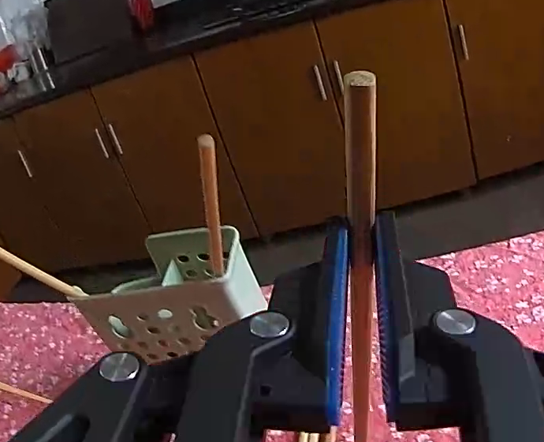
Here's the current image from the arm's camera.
[request] I'd like the distance from the camera to the spot at column 52, row 192. Give it in m.
[reply] 1.74
[request] I'd like the distance from the camera to the spot at column 87, row 225. Give it in m.
[reply] 1.80
[request] I'd like the distance from the camera to the spot at column 31, row 83. Give it in m.
[reply] 1.82
[request] I'd like the distance from the camera to the spot at column 304, row 283. Give it in m.
[reply] 0.10
[request] I'd like the distance from the camera to the spot at column 482, row 369. Give it in m.
[reply] 0.06
[request] I'd like the distance from the camera to the spot at column 297, row 168. Give it in m.
[reply] 1.57
[request] Range to the spot at column 119, row 293 in m?
[reply] 0.33
[request] distance the spot at column 482, row 369 and the spot at column 87, row 225
Give it in m.
[reply] 1.89
